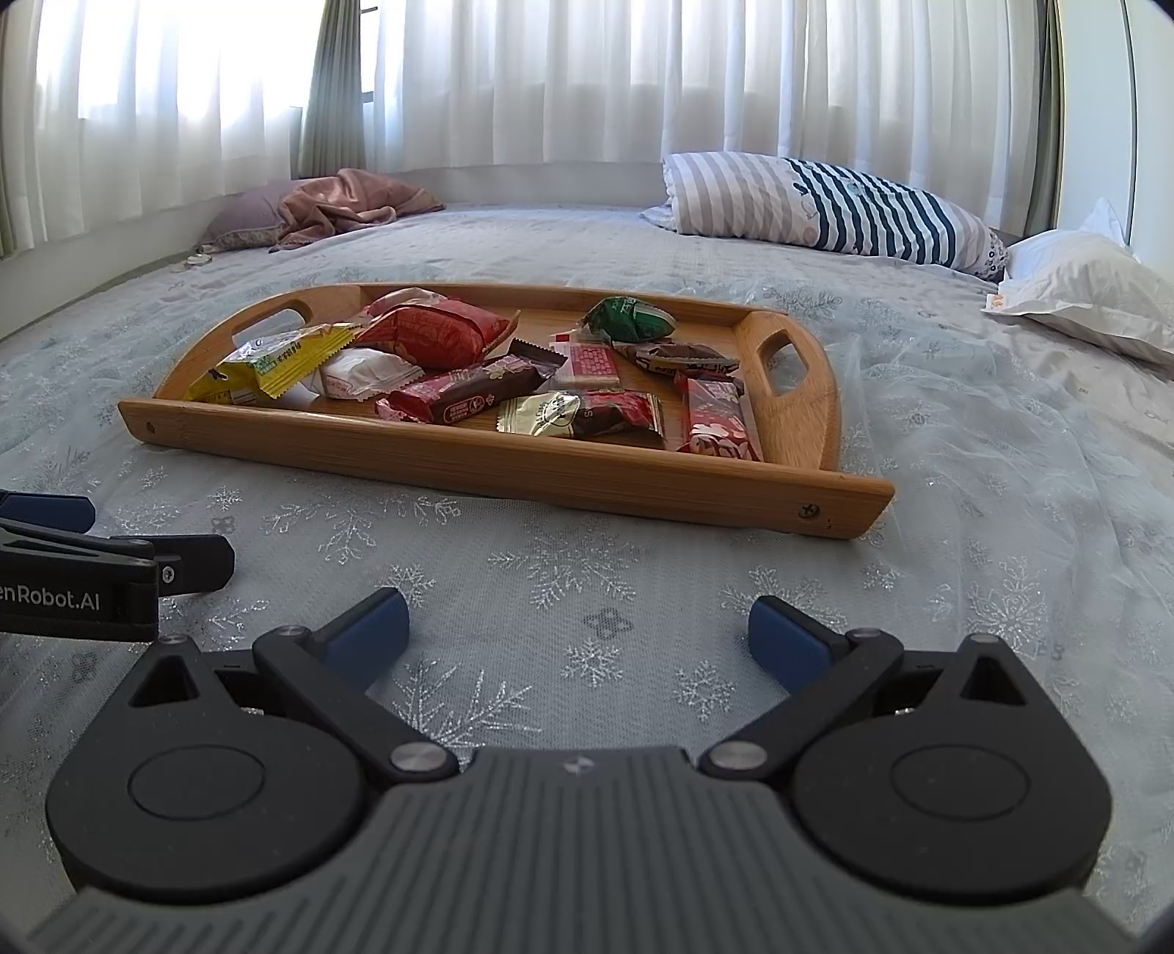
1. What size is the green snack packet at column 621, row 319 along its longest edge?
Roughly 5.6 cm
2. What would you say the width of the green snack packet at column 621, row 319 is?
Roughly 2.8 cm
